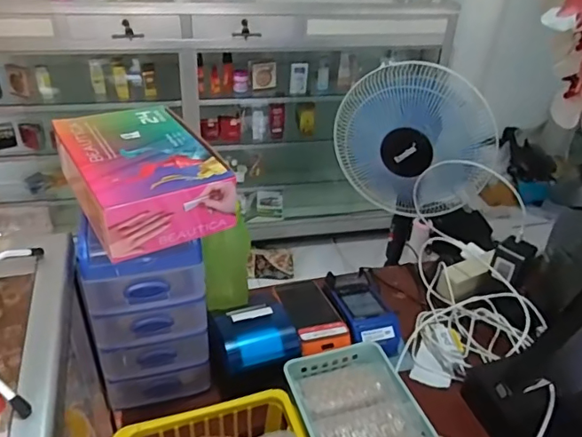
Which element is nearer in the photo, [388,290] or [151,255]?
[151,255]

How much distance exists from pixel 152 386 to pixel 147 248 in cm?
23.8

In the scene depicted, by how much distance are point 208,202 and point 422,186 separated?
197.3cm

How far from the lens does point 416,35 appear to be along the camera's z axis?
179.6 centimetres

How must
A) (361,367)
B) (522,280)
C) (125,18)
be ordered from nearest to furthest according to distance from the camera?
(361,367)
(522,280)
(125,18)

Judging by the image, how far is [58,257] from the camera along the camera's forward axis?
1.727ft

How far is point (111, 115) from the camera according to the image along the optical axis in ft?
2.019

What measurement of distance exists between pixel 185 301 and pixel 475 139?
0.956m

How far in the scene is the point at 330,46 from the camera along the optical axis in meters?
1.785

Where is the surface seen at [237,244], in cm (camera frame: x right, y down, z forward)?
(-7.8, 3.8, 73.4)

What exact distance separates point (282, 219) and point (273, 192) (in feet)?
0.431

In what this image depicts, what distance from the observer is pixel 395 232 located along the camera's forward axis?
1512mm

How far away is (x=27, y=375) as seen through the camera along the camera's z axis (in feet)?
1.340

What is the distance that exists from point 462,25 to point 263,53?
1.177 m

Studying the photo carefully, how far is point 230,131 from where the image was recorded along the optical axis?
1.855m

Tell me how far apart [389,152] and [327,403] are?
2.592ft

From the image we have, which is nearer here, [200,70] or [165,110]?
[165,110]

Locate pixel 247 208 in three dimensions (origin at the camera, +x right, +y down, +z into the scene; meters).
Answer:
(-0.175, -0.042, 2.050)

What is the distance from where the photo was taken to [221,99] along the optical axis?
5.893 feet

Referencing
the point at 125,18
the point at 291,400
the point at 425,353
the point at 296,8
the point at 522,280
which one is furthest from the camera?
the point at 296,8

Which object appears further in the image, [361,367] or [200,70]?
[200,70]

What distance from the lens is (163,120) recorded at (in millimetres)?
625

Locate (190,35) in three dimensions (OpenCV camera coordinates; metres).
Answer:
(-0.320, -0.582, 1.598)
